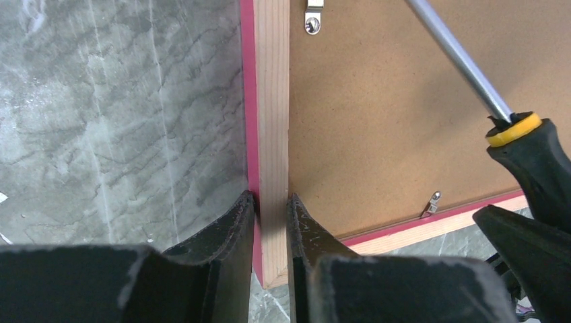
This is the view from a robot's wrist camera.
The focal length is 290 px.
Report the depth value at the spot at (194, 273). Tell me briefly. From the viewpoint of this photo, the spot at (194, 273) is 4.3 centimeters away.
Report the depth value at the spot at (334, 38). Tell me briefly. From the viewpoint of this photo, the spot at (334, 38) is 13.2 centimeters away.
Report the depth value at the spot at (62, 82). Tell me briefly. From the viewpoint of this photo, the spot at (62, 82) is 10.7 centimeters away.
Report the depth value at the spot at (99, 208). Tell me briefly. From the viewpoint of this photo, the spot at (99, 208) is 12.8 centimeters away.
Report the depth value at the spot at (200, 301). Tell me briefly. From the viewpoint of this photo, the spot at (200, 301) is 5.3 centimeters away.
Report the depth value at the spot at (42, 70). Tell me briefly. From the viewpoint of this photo, the spot at (42, 70) is 10.3 centimeters away.
